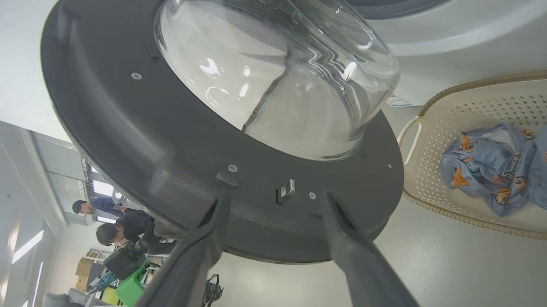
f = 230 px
So is the spot at pixel [476, 297] further from the camera than 0.59 m, would you say?
Answer: No
Depth to the spot at pixel [468, 169], please. I need it in m. Number only.
Answer: 0.393
Compare the spot at pixel [487, 78] with the spot at pixel [409, 137]: which one is closer to the camera?
Answer: spot at pixel [487, 78]
Could you estimate how much farther the spot at pixel [432, 115] is from the camera than the spot at pixel [524, 203] in m? Number only.
Answer: 0.102
So how far away from us is the spot at pixel [501, 187] in this picture in m? Number only.
Answer: 0.374
Based on this photo, what's the distance between the spot at pixel [501, 187] and the spot at pixel [432, 115] in m? Number only.
Answer: 0.171
